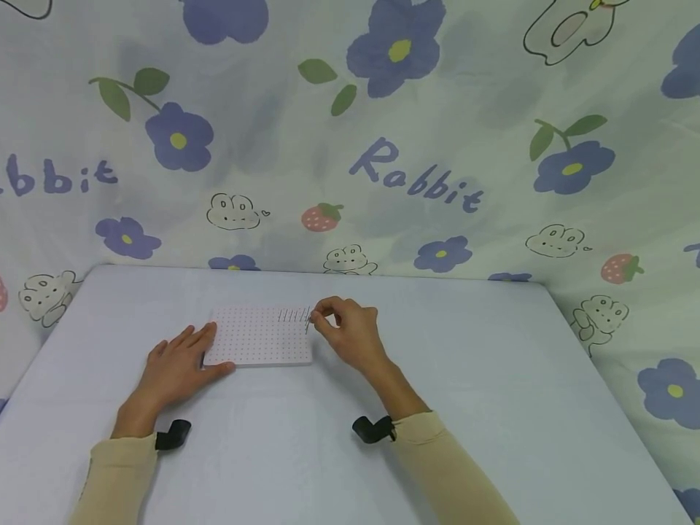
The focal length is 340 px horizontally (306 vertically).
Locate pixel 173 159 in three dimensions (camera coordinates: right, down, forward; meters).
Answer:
(-0.256, -0.166, 0.483)

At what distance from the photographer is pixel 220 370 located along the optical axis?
1.766 ft

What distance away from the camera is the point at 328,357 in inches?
23.70

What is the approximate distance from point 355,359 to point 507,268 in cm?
48.5

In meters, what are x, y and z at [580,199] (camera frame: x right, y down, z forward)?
(0.399, -0.122, 0.607)

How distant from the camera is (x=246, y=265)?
0.717m

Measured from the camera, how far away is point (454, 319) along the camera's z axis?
28.82 inches

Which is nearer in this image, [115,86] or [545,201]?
[115,86]

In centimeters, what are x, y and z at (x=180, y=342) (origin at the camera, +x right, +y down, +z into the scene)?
(-28.0, 14.7, 55.1)

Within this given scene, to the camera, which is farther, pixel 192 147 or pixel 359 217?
pixel 359 217

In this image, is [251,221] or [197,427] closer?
[197,427]

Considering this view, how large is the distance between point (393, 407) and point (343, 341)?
112 millimetres

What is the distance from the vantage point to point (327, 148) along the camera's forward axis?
1.679 ft

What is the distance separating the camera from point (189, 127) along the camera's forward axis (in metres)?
0.450

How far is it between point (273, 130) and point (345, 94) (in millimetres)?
117

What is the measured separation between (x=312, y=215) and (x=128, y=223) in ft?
1.096

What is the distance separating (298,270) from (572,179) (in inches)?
21.12

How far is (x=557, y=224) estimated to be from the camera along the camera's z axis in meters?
0.661

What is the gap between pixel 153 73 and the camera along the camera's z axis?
0.411m

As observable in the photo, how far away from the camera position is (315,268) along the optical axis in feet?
2.438

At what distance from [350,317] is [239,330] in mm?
234

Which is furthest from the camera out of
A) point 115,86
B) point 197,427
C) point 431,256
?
point 431,256

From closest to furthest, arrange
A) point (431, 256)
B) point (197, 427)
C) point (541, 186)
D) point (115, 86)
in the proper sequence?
point (115, 86) < point (197, 427) < point (541, 186) < point (431, 256)
